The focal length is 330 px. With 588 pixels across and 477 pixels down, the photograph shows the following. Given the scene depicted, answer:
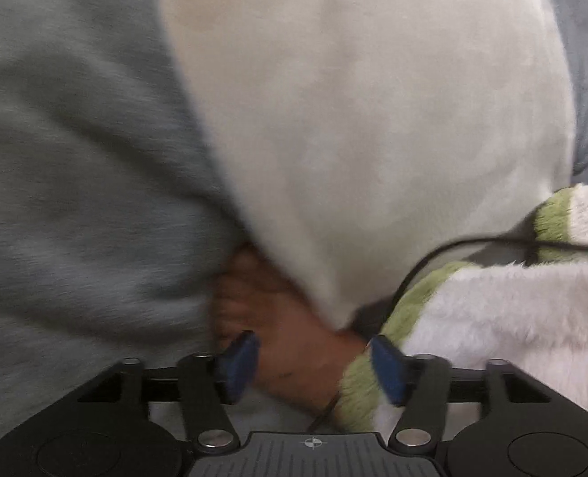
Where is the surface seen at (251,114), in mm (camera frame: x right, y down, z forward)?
(-26, -73, 187)

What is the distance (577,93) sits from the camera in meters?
0.329

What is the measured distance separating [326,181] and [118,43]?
16.0 centimetres

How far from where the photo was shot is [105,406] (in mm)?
62

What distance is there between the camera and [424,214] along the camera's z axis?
0.246 metres

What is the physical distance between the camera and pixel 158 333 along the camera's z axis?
0.640ft

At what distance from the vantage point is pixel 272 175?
20.0cm

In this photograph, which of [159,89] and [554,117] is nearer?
[159,89]

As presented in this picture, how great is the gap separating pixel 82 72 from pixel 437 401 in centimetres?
22.4

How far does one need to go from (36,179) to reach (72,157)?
2.6 centimetres

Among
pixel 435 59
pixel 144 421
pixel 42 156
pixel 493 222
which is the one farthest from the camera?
pixel 493 222

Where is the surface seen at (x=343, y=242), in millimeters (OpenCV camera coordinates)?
(34, 3, 228)

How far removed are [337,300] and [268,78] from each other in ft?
0.512

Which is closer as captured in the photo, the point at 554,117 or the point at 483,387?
the point at 483,387

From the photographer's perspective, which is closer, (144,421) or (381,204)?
(144,421)

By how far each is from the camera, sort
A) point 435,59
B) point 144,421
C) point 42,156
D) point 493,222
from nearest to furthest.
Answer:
point 144,421
point 42,156
point 435,59
point 493,222

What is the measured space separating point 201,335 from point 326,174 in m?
0.133

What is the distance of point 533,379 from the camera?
0.229 ft

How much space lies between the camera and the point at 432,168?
0.786 ft

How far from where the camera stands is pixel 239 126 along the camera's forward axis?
18.7 cm

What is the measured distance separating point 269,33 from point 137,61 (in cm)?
8.1

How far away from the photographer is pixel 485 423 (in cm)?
5.5

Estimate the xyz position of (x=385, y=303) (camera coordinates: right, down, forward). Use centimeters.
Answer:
(7.1, 5.0, 25.1)
